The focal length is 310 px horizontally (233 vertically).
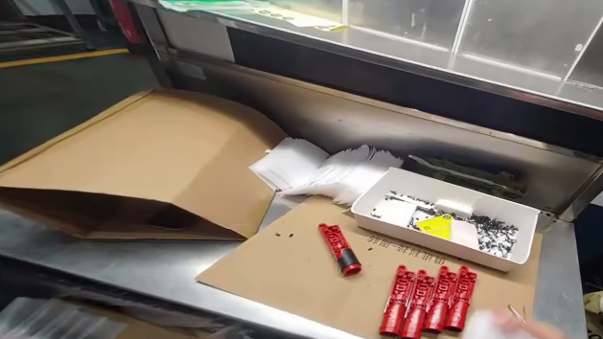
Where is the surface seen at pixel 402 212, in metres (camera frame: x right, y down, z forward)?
(0.205, 0.121, 0.667)

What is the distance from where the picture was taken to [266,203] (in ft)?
2.465

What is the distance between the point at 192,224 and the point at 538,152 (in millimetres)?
830

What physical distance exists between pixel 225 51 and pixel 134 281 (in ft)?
2.028

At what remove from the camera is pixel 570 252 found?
531mm

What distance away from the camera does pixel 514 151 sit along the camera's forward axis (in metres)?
0.716

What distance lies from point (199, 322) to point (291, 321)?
238 millimetres

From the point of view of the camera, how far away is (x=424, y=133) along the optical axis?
78.9 centimetres

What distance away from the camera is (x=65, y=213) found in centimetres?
75.9

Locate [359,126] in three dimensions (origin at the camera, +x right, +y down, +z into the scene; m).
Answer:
(0.142, -0.148, 0.833)

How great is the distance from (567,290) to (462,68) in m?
0.625

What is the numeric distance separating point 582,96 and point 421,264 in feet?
1.851

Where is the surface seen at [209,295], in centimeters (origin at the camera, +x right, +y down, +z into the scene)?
(-14.1, 27.4, 59.6)

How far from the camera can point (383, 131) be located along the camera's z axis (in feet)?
2.680

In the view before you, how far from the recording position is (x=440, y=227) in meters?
0.618

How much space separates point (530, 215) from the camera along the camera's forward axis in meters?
0.602

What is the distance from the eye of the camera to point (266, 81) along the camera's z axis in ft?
2.947
